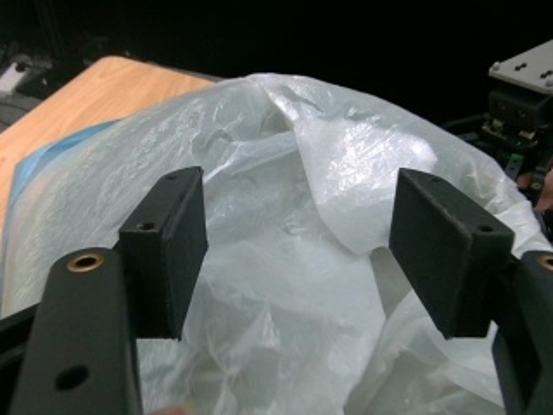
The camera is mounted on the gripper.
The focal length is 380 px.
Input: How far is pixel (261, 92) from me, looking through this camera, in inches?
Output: Maybe 7.6 inches.
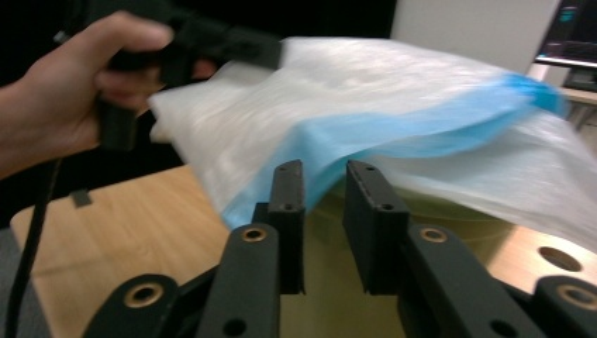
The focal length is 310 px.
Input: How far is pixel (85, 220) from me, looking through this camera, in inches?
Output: Maybe 15.9 inches.
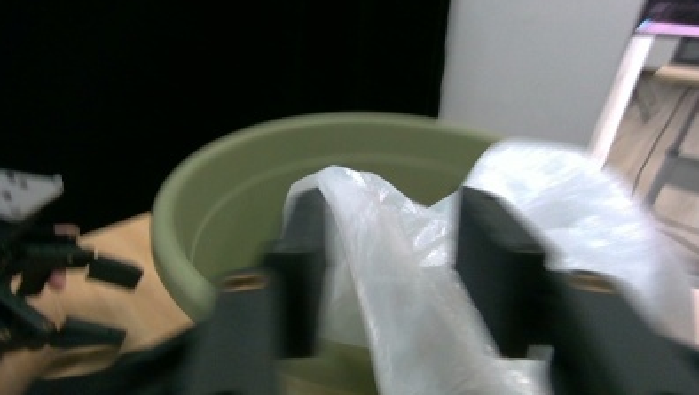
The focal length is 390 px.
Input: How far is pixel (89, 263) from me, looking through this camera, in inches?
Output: Maybe 12.9 inches.
